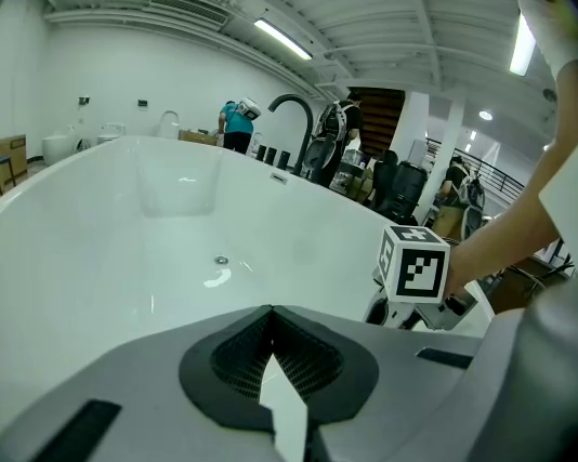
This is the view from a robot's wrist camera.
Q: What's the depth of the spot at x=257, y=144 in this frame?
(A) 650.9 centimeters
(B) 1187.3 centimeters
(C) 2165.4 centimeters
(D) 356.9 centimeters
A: (D) 356.9 centimeters
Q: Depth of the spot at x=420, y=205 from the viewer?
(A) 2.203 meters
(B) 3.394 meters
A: (A) 2.203 meters
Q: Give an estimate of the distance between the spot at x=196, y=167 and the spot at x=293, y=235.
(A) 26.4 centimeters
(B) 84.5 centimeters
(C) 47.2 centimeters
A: (B) 84.5 centimeters
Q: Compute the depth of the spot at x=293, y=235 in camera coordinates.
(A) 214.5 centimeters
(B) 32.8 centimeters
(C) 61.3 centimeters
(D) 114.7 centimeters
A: (C) 61.3 centimeters
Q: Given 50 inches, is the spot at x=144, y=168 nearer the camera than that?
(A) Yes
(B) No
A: (A) Yes
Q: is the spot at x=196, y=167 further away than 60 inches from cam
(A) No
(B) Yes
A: (A) No
